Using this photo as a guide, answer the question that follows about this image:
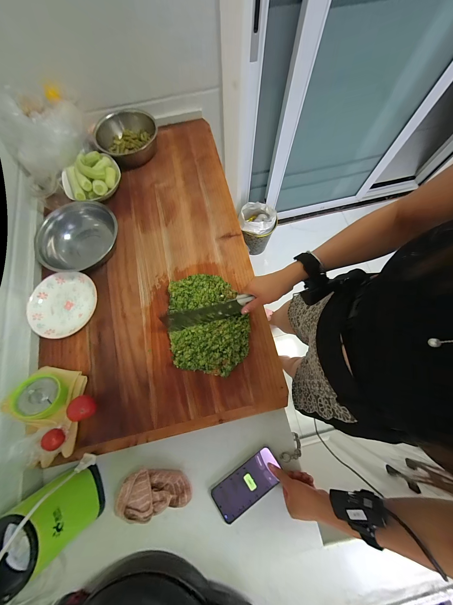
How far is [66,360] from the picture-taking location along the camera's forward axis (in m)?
0.512

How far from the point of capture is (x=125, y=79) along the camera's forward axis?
903 millimetres

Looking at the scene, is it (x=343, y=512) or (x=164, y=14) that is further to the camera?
(x=164, y=14)

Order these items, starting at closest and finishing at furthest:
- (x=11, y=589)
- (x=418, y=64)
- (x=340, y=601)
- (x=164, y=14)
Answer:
(x=11, y=589)
(x=340, y=601)
(x=164, y=14)
(x=418, y=64)

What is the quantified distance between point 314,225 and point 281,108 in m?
0.752

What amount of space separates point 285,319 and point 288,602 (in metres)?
0.688

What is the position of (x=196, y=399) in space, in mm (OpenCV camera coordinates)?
(-71, 232, 492)

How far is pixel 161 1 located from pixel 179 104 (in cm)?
22.2

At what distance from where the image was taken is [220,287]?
0.556 m

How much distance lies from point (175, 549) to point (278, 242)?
1626mm

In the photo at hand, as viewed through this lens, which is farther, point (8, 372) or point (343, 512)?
point (8, 372)

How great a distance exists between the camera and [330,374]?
0.382 m

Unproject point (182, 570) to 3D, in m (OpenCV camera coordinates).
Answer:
(-0.085, 0.518, 0.397)

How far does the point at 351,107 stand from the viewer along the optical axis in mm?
981

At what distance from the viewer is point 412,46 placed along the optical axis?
778 millimetres

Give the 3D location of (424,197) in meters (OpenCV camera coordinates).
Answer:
(0.270, -0.143, 0.280)

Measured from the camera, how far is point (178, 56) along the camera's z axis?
0.732 metres

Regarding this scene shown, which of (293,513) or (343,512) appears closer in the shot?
(343,512)

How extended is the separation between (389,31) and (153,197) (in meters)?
1.007

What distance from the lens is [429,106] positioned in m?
1.004

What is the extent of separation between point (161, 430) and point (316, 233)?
162.5 centimetres

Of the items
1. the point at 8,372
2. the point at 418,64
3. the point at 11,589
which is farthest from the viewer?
the point at 418,64

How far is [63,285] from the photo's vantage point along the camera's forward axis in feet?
1.857
